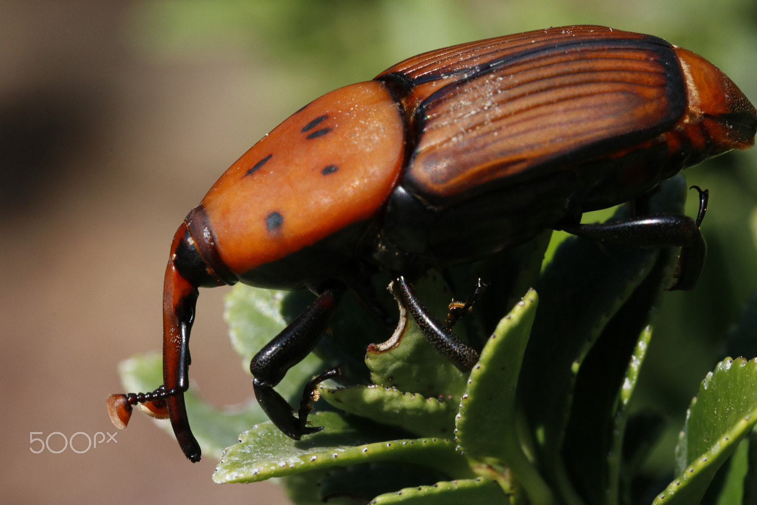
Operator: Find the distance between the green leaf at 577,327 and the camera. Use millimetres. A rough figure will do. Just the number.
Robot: 45
